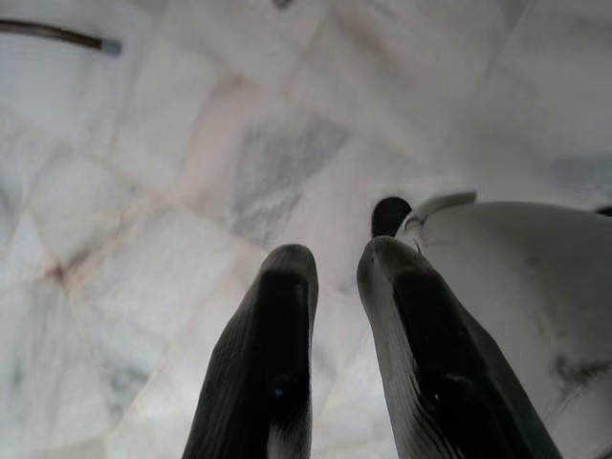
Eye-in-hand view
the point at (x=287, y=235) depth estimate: 68.1 centimetres
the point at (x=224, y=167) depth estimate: 69.7 centimetres
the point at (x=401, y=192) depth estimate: 65.2 centimetres
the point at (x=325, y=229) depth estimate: 67.1 centimetres
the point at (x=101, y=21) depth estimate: 76.9 centimetres
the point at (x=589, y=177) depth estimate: 61.5 centimetres
